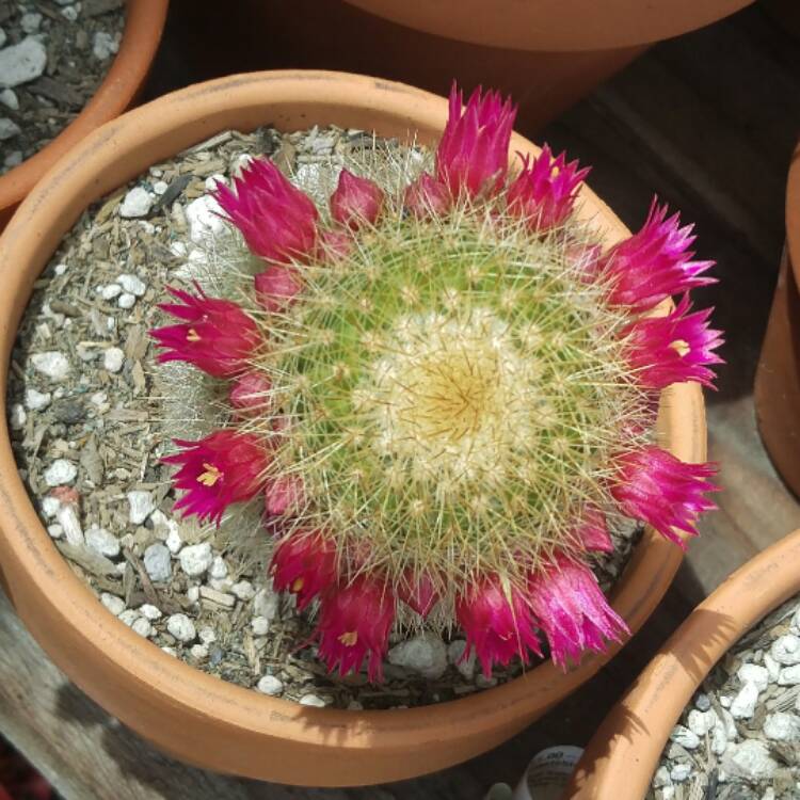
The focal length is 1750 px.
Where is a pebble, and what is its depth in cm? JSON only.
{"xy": [421, 655], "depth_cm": 34.9}
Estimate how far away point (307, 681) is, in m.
0.350
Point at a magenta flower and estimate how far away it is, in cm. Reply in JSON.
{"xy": [475, 143], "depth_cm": 31.2}
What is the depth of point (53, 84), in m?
0.418
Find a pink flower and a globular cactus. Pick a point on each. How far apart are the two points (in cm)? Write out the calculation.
Pink flower: pixel (573, 610), depth: about 29.8 cm
Globular cactus: pixel (448, 396), depth: about 28.6 cm
Gap across the image: about 4.2 cm
Depth gap = 29.8 - 28.6 = 1.2 cm
Straight-line distance = sqrt(gap across the image^2 + depth gap^2) = sqrt(4.2^2 + 1.2^2) = 4.4 cm
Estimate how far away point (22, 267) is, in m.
0.357
